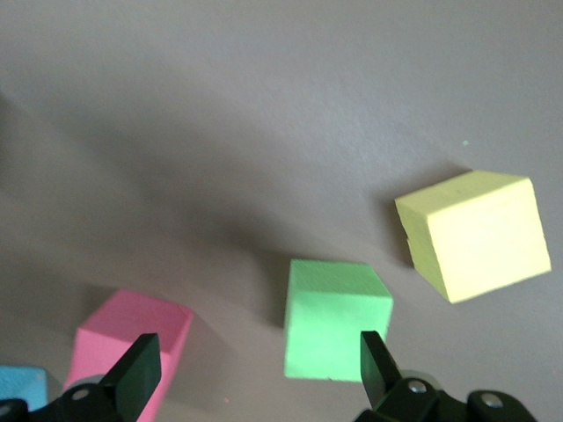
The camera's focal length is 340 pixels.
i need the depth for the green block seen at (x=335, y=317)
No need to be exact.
Approx. 0.20m.
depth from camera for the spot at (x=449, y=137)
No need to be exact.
Approx. 0.24m.
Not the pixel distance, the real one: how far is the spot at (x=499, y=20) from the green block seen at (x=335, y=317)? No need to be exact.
Approx. 0.22m.
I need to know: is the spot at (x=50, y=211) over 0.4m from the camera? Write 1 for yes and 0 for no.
0
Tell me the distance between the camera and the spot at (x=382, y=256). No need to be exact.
Approx. 0.26m.
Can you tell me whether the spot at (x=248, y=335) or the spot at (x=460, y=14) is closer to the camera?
The spot at (x=460, y=14).
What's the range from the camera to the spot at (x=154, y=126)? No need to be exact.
Approx. 0.24m.
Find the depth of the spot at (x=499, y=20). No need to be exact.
Approx. 0.22m.
